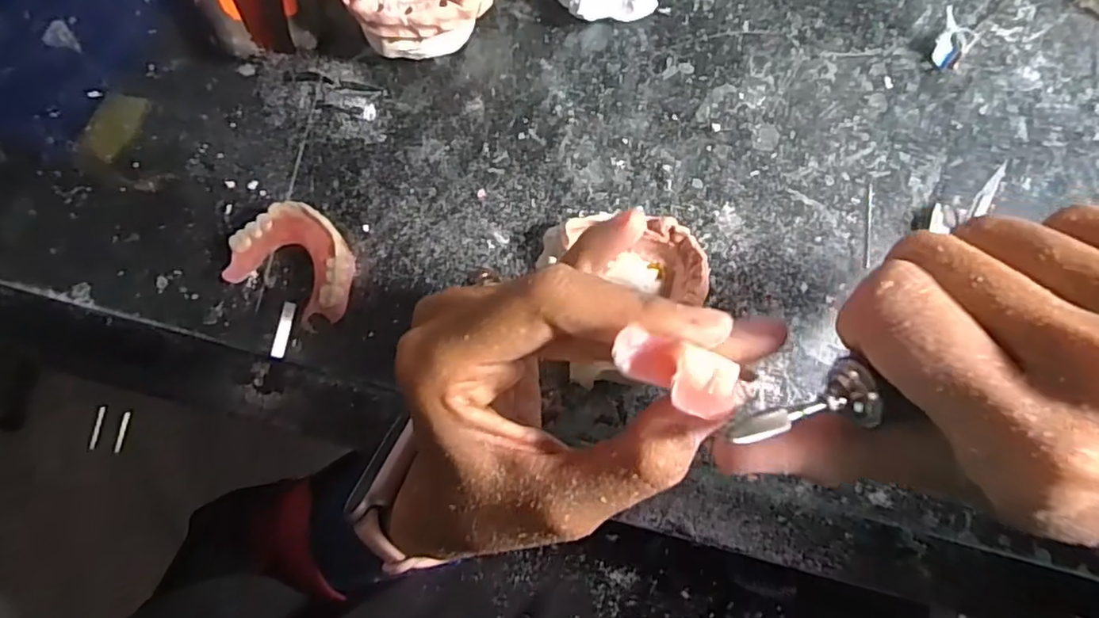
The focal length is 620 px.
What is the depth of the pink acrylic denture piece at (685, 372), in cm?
13.6
